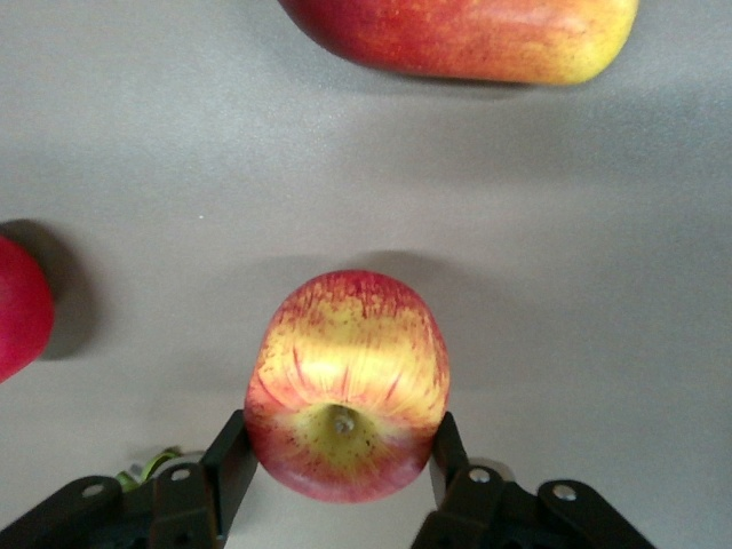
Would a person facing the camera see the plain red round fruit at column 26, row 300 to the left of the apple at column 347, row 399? No
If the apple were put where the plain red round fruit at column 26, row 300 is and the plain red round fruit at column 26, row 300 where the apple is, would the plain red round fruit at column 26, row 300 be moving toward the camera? Yes
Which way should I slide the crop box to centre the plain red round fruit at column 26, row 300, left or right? Left
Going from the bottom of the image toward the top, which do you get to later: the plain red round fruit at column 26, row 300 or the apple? The plain red round fruit
